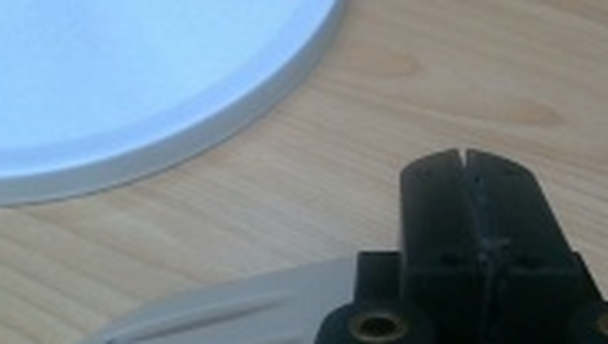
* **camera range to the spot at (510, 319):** 79 millimetres.
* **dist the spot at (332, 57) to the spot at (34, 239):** 109 millimetres.
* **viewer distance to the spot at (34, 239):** 213 millimetres.
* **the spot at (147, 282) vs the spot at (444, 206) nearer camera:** The spot at (444, 206).
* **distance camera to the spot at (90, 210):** 218 millimetres.
